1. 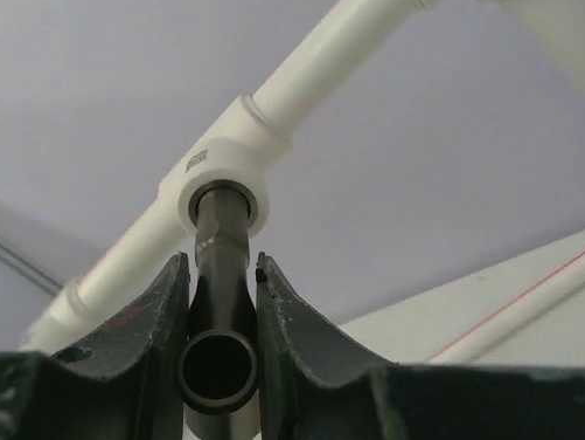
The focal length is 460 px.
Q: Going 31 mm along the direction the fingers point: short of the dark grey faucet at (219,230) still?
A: No
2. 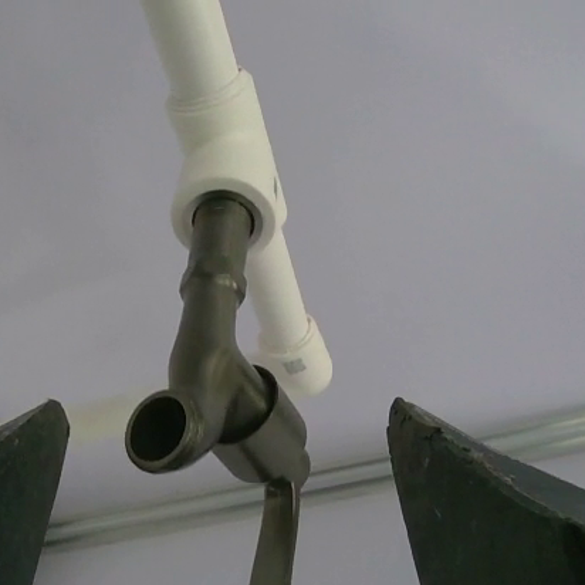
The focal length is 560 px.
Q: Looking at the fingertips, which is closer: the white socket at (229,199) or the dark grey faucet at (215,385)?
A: Between the dark grey faucet at (215,385) and the white socket at (229,199), the end-of-arm tool is nearest to the dark grey faucet.
